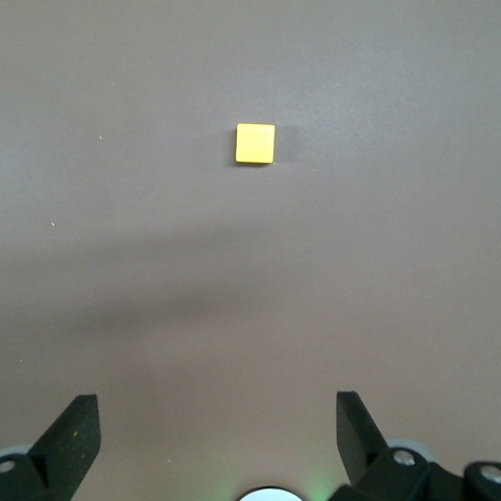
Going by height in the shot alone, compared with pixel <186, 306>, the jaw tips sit lower.
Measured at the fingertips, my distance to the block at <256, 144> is 43 centimetres.
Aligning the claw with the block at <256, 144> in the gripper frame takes 3 centimetres right and 16 centimetres up.
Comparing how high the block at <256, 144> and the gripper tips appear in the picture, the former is higher.
